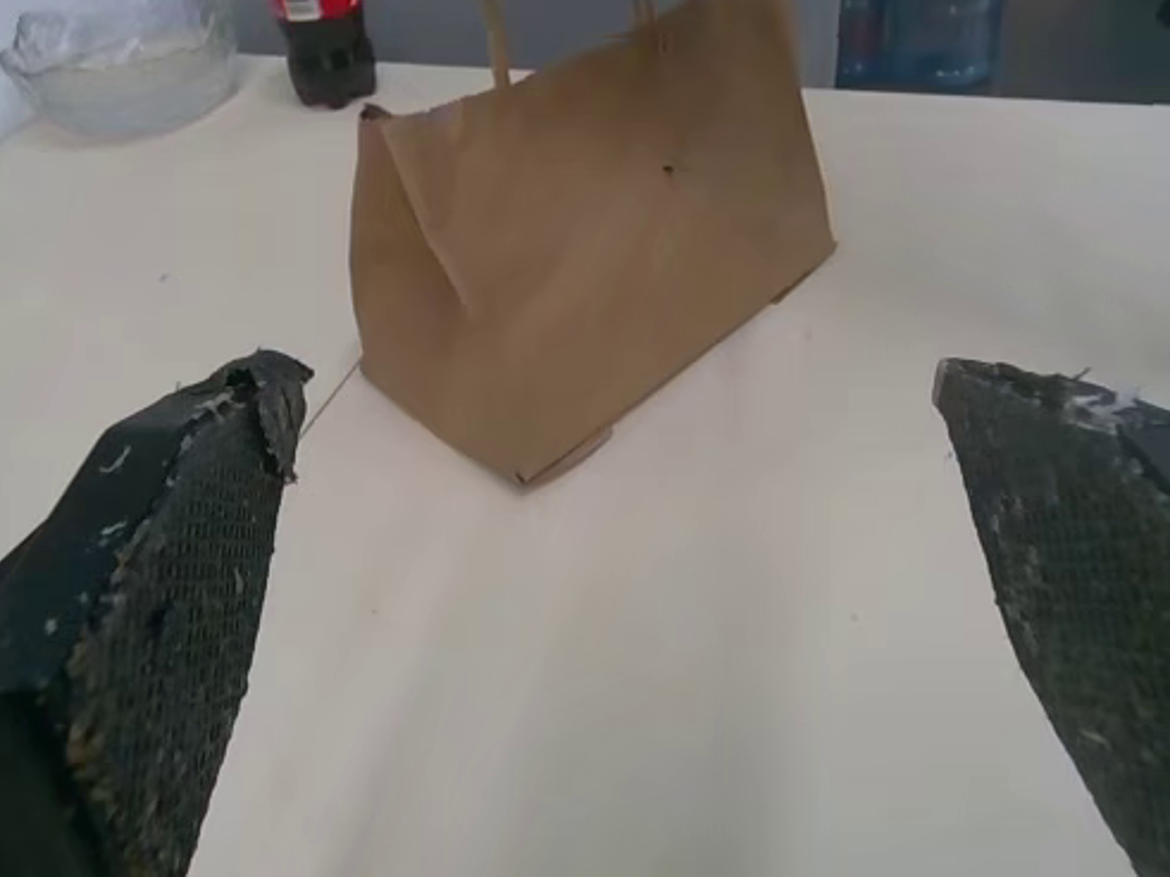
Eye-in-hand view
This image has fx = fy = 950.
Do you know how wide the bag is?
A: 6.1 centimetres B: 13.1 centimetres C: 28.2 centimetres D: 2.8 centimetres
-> B
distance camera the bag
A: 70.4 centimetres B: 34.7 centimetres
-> B
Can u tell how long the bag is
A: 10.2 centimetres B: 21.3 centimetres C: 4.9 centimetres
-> B
